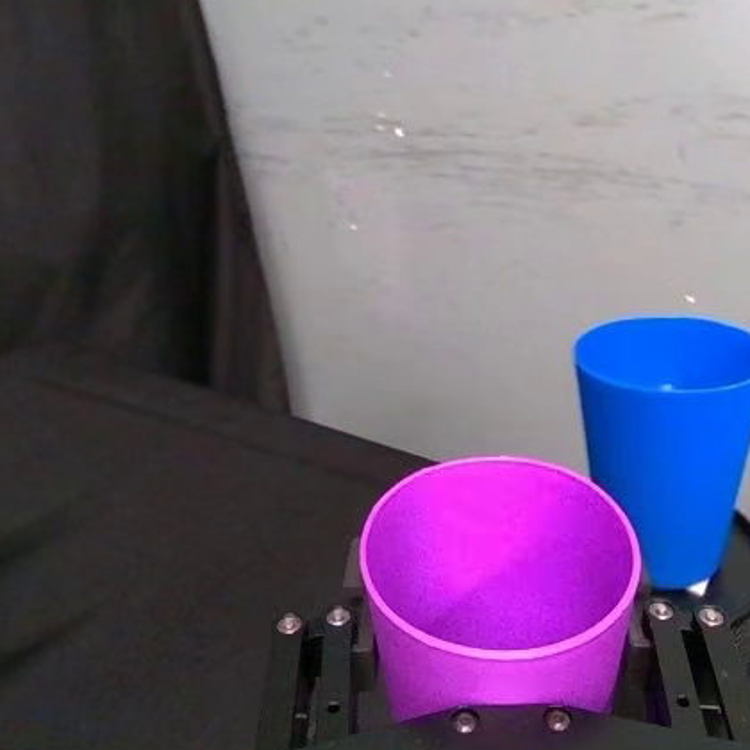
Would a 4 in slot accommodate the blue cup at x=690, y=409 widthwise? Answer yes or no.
yes
